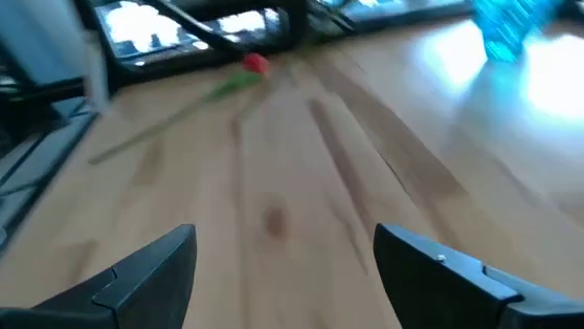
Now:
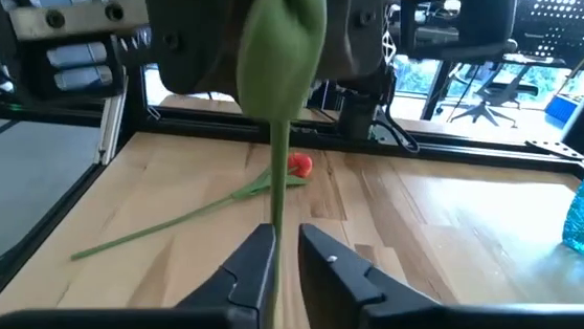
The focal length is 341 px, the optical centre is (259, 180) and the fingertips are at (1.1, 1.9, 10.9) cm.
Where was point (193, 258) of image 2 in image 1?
[178, 149]
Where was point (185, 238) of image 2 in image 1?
[171, 137]
